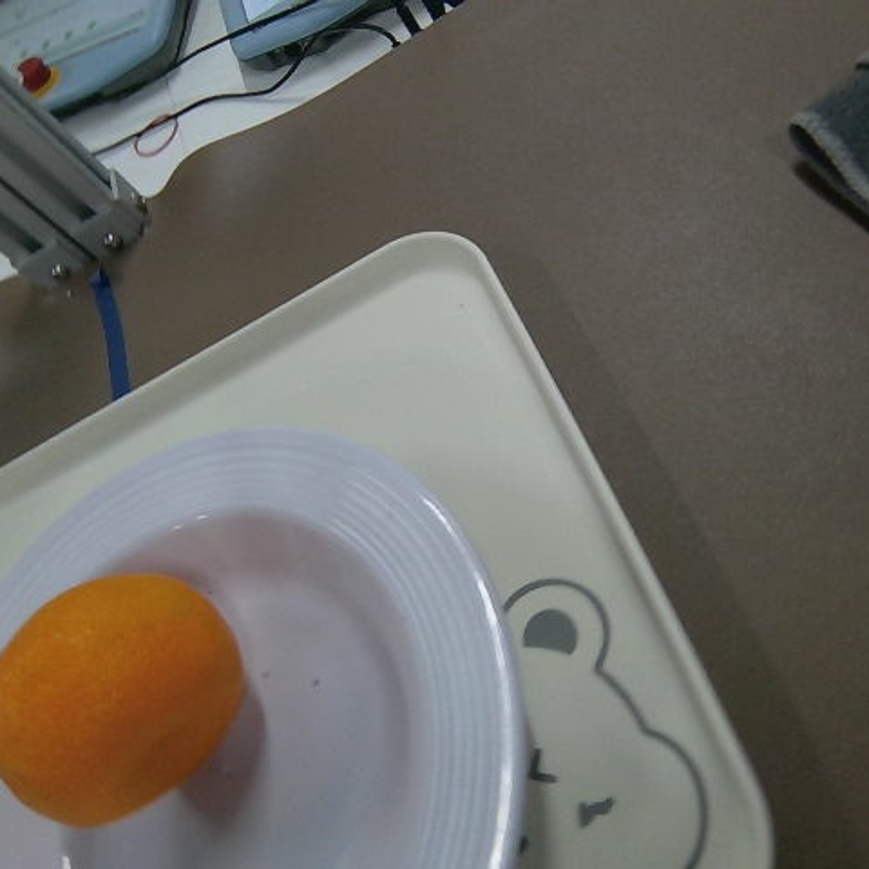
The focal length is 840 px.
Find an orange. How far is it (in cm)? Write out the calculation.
Location: (113, 692)
Endpoints: (52, 599), (167, 790)
Span in pixels = sqrt((167 - 52)^2 + (790 - 599)^2) = 223 px
Actual span ≈ 6.4 cm
Distance = focal length * actual span / span in pixels = 840 * 6.4 / 223 = 24.1 cm
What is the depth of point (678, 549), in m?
0.254
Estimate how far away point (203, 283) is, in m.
0.395
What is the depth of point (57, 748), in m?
0.219
